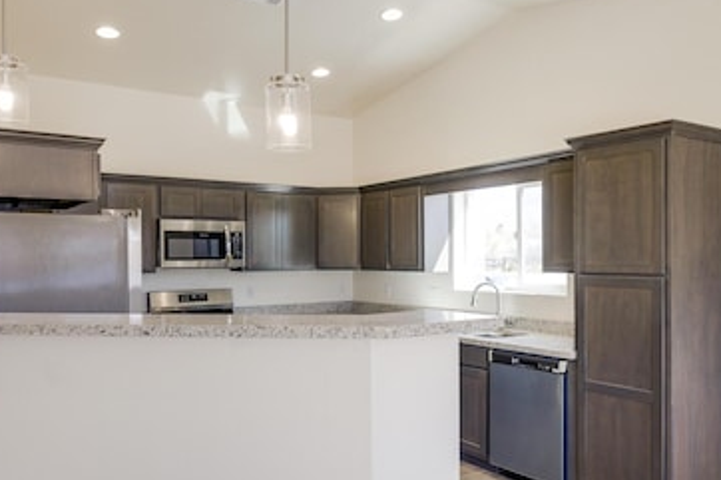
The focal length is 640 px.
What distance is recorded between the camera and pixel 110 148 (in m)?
5.59

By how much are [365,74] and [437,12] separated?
3.54ft

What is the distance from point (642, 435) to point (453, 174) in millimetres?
2475

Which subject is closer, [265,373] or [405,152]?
[265,373]

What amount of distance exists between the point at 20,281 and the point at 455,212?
340 cm

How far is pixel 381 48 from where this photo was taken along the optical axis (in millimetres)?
5321

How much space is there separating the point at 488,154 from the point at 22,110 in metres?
3.38

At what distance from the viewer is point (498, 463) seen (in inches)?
167

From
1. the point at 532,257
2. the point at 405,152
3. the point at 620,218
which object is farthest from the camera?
the point at 405,152

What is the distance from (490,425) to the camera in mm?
4295

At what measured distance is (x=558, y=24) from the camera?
4.60 meters

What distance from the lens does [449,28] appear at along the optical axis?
5130 millimetres

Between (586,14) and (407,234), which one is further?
(407,234)

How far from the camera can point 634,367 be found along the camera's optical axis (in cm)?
341

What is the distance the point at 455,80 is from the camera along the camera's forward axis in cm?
557

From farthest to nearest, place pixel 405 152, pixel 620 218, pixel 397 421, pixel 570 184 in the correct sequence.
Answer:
pixel 405 152
pixel 570 184
pixel 620 218
pixel 397 421

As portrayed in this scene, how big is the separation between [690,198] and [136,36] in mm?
3891

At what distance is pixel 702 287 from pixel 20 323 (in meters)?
3.26

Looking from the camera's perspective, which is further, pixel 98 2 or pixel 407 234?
pixel 407 234

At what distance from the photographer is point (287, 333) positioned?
2.16m

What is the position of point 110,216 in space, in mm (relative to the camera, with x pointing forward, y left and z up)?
(3732, 1414, 130)

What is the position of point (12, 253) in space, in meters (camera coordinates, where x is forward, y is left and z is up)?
(3.40, 1.79, -0.08)

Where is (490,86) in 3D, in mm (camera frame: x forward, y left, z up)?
(5197, -1053, 1223)
